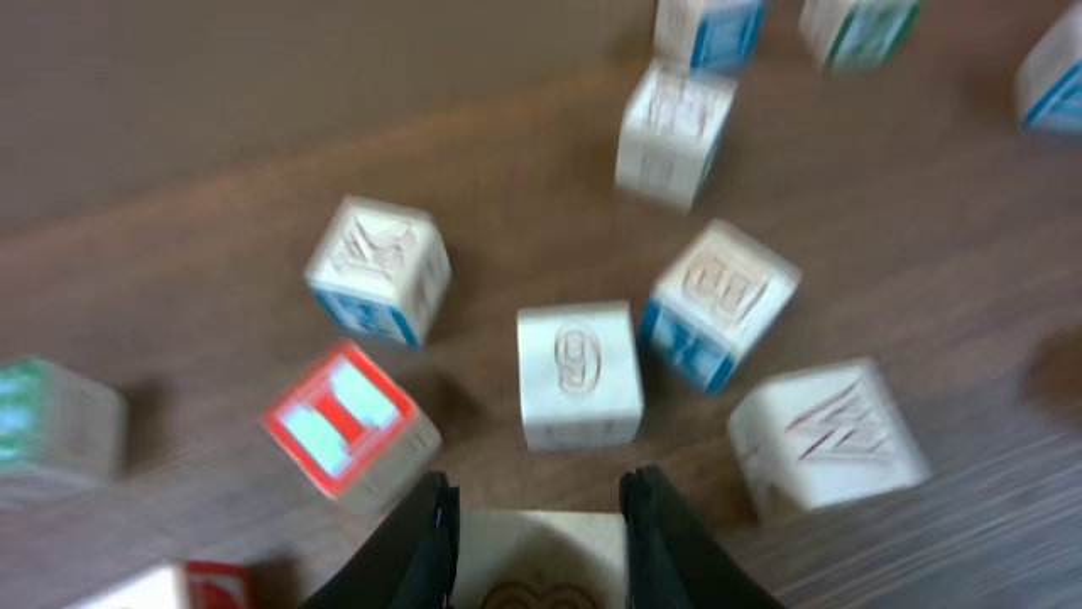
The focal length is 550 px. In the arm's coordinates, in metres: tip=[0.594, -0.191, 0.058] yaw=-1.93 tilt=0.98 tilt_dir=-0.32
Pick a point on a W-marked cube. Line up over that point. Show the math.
W-marked cube: pixel (824, 447)
Going straight down, the gripper lands at: (539, 508)
Offset right in the image ≈ 0.066 m
Offset up in the image ≈ 0.018 m
Image right, in the arm's axes = (cos(yaw), sin(yaw)) = (cos(-1.93), sin(-1.93)) = (-0.352, -0.936)
Image up, in the arm's axes = (-sin(yaw), cos(yaw)) = (0.936, -0.352)
Move = offset right × image right + offset up × image up = 0.066 × (-0.352, -0.936) + 0.018 × (0.936, -0.352) = (-0.006, -0.068) m
New position = tip + move = (0.594, -0.191) + (-0.006, -0.068) = (0.588, -0.259) m
Distance to move = √((-0.006)² + (-0.068)²) = 0.068 m
Lined up already (within 0.02 m)? 0.068 ≥ 0.02, so no
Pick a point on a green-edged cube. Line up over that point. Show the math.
Green-edged cube: pixel (854, 31)
Going straight down, the gripper lands at: (539, 508)
Offset right in the image ≈ 0.124 m
Offset up in the image ≈ 0.190 m
Image right, in the arm's axes = (cos(yaw), sin(yaw)) = (cos(-1.93), sin(-1.93)) = (-0.352, -0.936)
Image up, in the arm's axes = (-sin(yaw), cos(yaw)) = (0.936, -0.352)
Move = offset right × image right + offset up × image up = 0.124 × (-0.352, -0.936) + 0.190 × (0.936, -0.352) = (0.134, -0.183) m
New position = tip + move = (0.594, -0.191) + (0.134, -0.183) = (0.728, -0.374) m
Distance to move = √(0.134² + (-0.183)²) = 0.227 m
Lined up already (within 0.02 m)? 0.227 ≥ 0.02, so no
